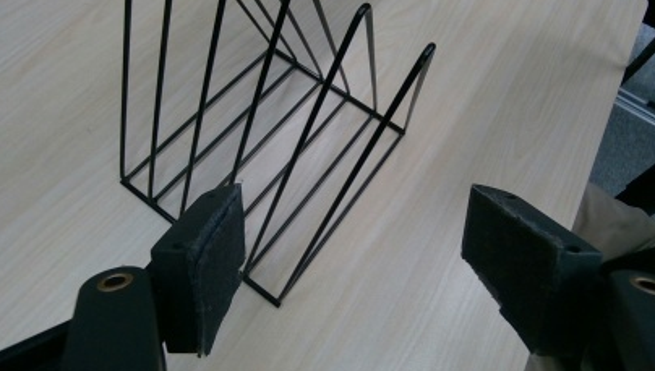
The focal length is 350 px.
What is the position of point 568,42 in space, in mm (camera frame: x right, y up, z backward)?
(287, 170, -419)

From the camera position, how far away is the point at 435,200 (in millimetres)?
314

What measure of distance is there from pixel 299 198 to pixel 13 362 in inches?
9.65

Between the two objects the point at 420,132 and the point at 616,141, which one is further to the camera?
the point at 616,141

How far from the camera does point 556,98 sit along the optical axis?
38.1 centimetres

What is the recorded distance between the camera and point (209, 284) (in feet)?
0.23

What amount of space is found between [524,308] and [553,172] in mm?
319

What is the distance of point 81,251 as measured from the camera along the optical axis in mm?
258

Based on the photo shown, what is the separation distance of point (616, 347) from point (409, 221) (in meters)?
0.24

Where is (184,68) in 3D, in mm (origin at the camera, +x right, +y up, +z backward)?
(-138, 112, -336)

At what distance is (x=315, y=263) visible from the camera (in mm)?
278

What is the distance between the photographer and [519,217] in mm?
81

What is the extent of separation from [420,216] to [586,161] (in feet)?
0.63

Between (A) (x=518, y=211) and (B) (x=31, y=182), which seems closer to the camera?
(A) (x=518, y=211)

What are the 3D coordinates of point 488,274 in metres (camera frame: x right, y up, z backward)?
(0.043, -0.024, -0.094)

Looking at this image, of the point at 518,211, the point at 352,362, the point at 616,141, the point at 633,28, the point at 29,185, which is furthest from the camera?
the point at 616,141

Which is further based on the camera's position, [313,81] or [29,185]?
[313,81]

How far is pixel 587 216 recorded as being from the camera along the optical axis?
0.45 m

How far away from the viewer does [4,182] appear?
10.71 inches

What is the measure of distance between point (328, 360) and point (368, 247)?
0.09 m

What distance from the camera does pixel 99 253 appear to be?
0.26m

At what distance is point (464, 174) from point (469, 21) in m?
0.20

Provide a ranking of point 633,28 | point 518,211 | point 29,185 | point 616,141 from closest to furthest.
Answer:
point 518,211 → point 29,185 → point 633,28 → point 616,141
